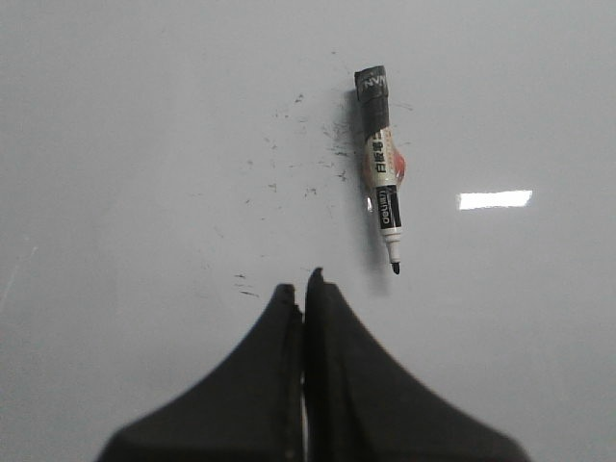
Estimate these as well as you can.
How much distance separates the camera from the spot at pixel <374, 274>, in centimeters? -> Approx. 33.5cm.
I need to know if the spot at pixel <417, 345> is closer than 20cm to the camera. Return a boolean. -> False
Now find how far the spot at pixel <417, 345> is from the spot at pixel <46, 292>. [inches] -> Approx. 10.6in.
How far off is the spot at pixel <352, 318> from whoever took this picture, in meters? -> Approx. 0.103m.
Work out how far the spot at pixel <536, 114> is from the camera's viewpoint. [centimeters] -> Approx. 33.5cm.
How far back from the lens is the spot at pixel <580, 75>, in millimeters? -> Approx. 335mm.
